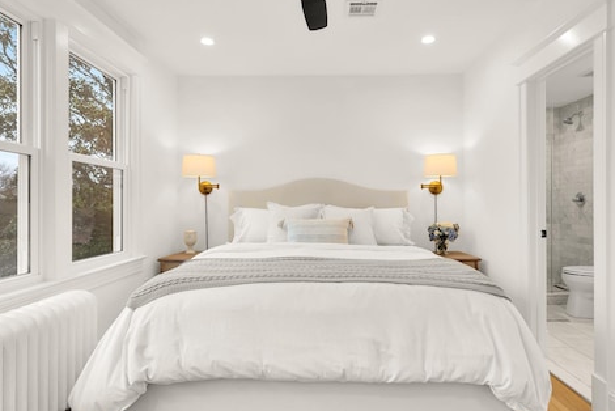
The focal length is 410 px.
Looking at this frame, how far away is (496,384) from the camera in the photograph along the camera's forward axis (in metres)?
1.79

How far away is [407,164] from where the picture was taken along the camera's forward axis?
13.9ft

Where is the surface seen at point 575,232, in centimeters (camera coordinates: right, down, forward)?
(309, 31, 465)

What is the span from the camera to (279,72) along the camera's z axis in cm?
420

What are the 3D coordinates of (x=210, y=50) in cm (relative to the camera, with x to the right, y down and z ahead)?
(-84, -134, 361)

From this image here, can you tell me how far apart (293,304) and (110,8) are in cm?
242

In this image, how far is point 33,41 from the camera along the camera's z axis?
2.38 meters

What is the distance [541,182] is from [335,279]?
1792 millimetres

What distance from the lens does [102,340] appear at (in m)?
1.98

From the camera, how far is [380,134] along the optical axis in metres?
4.25

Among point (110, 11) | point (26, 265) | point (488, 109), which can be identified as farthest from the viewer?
point (488, 109)

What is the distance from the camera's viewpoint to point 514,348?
1809 millimetres

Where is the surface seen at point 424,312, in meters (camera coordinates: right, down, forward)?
(0.54, 0.49, 1.89)

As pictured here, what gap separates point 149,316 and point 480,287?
1.57 metres

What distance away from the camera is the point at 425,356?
1839 mm

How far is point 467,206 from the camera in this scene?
13.5 ft

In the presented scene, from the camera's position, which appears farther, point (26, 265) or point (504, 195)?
point (504, 195)

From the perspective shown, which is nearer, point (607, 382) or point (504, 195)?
point (607, 382)

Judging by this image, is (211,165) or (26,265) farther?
(211,165)

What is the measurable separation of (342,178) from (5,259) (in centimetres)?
286

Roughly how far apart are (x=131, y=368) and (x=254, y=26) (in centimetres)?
245

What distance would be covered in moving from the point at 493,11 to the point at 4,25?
2.97m

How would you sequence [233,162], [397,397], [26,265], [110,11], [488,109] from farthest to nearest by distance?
[233,162] > [488,109] > [110,11] > [26,265] > [397,397]
